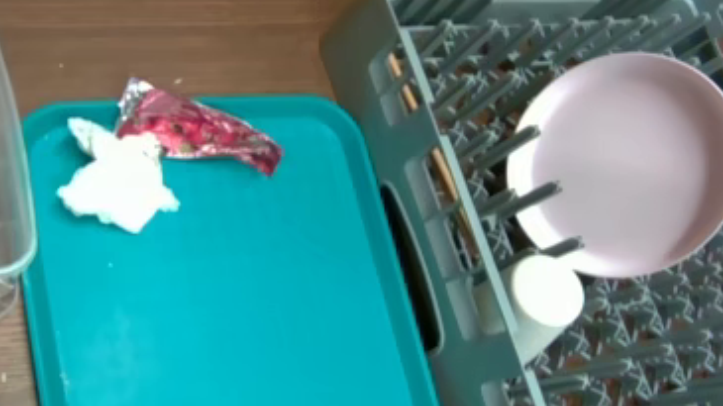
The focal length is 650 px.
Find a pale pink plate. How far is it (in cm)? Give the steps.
Position in the image: (636, 147)
Opposite edges: (625, 54), (625, 276)
Size in the image = 276 - 54 = 222 px
Actual size ≈ 18.1 cm
Distance = focal length · actual size / size in the image = 650 · 18.1 / 222 = 53.0 cm
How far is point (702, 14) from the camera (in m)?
0.741
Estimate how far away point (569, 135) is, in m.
0.574
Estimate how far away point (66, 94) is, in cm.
51.0
